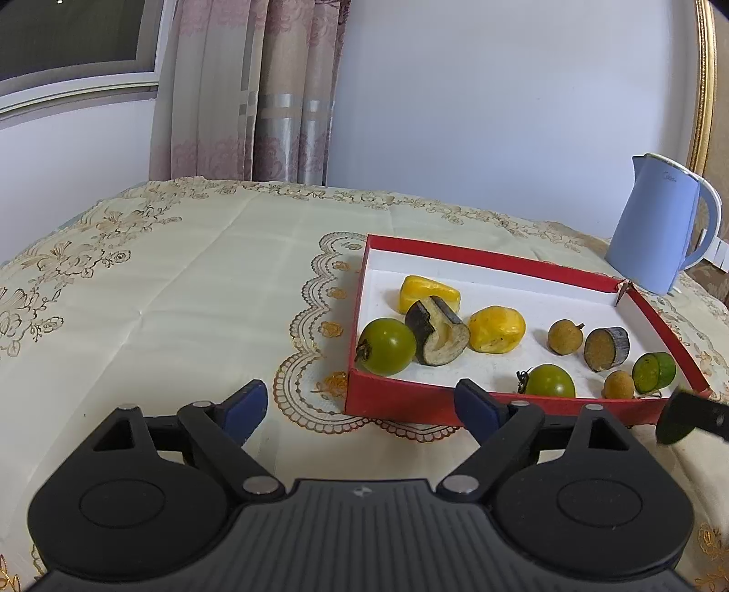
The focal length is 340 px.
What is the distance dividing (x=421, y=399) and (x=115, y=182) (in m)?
0.89

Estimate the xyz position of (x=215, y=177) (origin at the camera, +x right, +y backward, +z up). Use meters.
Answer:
(-0.348, -0.719, 0.300)

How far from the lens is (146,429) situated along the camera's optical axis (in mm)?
74

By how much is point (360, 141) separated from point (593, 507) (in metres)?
1.30

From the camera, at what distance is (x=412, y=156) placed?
1.13 meters

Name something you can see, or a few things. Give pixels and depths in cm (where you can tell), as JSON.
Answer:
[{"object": "dark-skinned round slice", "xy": [606, 349], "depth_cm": 22.1}, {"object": "worktop", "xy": [182, 292], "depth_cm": 25.4}, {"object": "red tray", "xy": [401, 401], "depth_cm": 16.8}, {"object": "small brown round fruit", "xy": [565, 337], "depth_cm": 23.6}, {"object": "green tomato", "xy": [387, 346], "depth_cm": 19.2}, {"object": "blue kettle", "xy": [656, 232]}]

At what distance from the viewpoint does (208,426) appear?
0.265ft

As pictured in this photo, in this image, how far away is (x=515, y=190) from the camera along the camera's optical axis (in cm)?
103.6

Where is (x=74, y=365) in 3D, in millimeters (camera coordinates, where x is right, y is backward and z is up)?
(-193, -165, -41)

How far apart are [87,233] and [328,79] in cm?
92.3

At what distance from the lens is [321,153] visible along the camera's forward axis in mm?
1090

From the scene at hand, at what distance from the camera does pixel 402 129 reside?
3.596 ft

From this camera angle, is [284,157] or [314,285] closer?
[314,285]

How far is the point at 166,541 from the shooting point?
4.0 cm

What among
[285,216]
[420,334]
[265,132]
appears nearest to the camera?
[420,334]

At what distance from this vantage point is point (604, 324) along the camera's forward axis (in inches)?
11.66

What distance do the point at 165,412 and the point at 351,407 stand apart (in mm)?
104

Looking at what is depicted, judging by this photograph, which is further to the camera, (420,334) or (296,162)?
(296,162)
